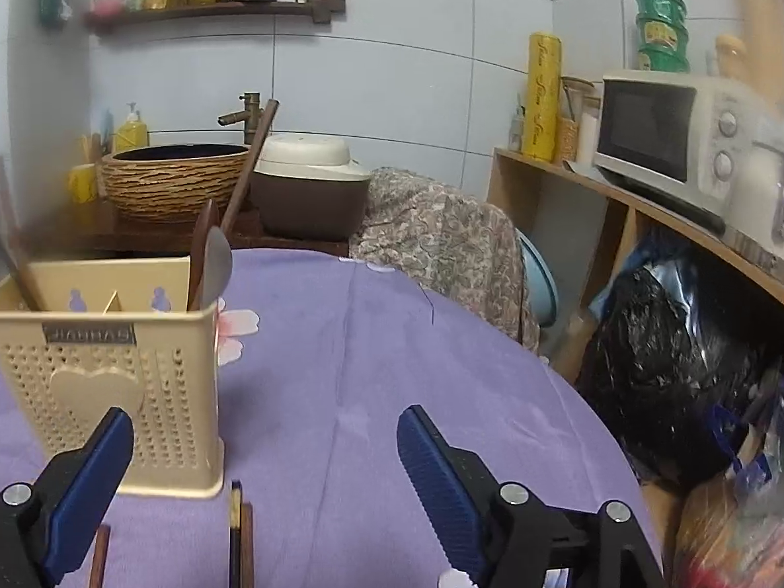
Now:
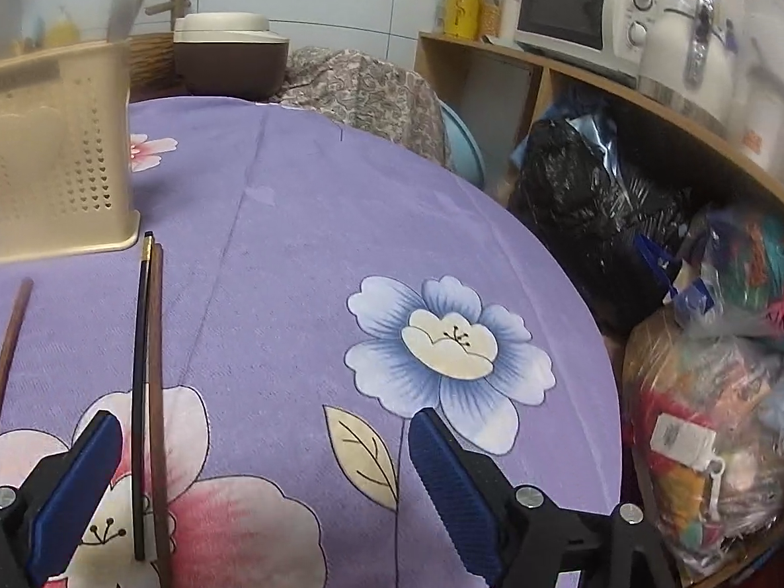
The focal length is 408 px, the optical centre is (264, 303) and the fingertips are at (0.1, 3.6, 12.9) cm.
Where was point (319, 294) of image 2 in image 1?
[411, 573]
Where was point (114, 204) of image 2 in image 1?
[200, 459]
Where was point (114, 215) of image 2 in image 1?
[200, 467]
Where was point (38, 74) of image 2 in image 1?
[107, 334]
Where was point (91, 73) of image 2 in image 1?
[175, 344]
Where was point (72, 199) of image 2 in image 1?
[153, 453]
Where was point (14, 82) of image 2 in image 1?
[78, 336]
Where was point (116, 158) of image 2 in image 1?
[204, 420]
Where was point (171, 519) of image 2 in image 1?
out of view
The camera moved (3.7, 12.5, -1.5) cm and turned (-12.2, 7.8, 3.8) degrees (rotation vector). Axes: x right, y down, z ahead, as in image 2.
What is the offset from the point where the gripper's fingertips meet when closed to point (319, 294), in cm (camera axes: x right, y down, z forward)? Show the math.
In image 1: (411, 573)
Lens distortion: too large to triangulate
Estimated depth ≈ 26.5 cm
Right of the camera = (x − centre x) × depth / focal length = (319 − 264) × 26.5 / 408 = 3.6 cm
Down from the camera = (y − centre y) × depth / focal length = (294 − 303) × 26.5 / 408 = -0.6 cm
From the fingertips = (right, down, depth) − fingertips = (3.6, -0.6, 26.5) − (0.1, 3.6, 12.9) = (3.5, -4.2, 13.6) cm
Between the fingers? no
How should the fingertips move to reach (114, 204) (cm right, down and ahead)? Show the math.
In image 1: (200, 459)
Lens distortion: too large to triangulate
Estimated depth ≈ 27.7 cm
Right of the camera ≈ -11.0 cm
Down from the camera ≈ -7.2 cm
From the fingertips = (right, down, depth) − fingertips = (-11.0, -7.2, 27.7) − (0.1, 3.6, 12.9) = (-11.1, -10.8, 14.8) cm
Between the fingers? no
